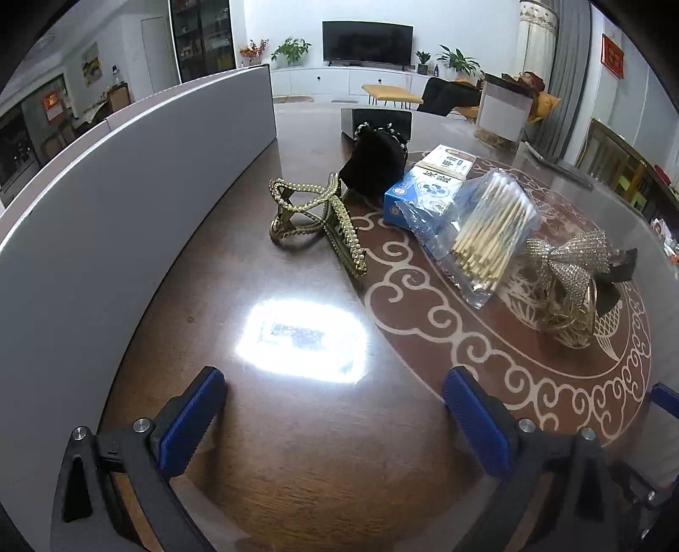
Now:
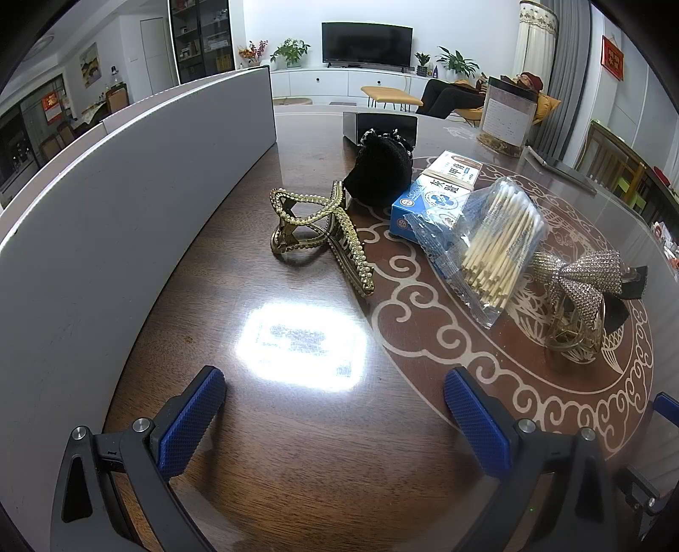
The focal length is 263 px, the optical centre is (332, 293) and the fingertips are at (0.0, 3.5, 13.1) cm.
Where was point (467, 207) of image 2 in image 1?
[458, 195]
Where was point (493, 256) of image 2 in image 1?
[484, 241]
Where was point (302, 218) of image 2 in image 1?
[299, 205]
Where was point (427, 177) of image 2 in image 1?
[420, 168]
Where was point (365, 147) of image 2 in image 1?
[360, 140]
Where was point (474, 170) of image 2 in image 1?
[467, 162]
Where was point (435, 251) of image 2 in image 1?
[425, 235]
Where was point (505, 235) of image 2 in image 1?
[496, 222]
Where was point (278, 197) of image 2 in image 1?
[277, 186]
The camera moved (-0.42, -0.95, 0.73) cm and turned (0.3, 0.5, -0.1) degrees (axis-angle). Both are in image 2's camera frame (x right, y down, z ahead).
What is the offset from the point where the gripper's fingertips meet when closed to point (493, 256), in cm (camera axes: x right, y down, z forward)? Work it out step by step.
In image 1: (484, 241)
Lens distortion: too large to triangulate
Depth by eye ≈ 13.9 cm
Right of the camera ≈ 10.0 cm
Down from the camera ≈ -2.3 cm
From the fingertips = (right, down, depth) - fingertips = (10.0, -2.3, 13.9) - (0.0, 3.5, 13.1) = (10.0, -5.8, 0.8) cm
If I closed now, would that point be between the fingertips? no
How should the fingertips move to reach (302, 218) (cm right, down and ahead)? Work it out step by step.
In image 1: (299, 205)
Lens distortion: too large to triangulate
Depth by eye ≈ 14.1 cm
Right of the camera ≈ -1.6 cm
Down from the camera ≈ -4.2 cm
From the fingertips = (right, down, depth) - fingertips = (-1.6, -4.2, 14.1) - (0.0, 3.5, 13.1) = (-1.6, -7.7, 1.0) cm
If I closed now, would that point be between the fingertips? no
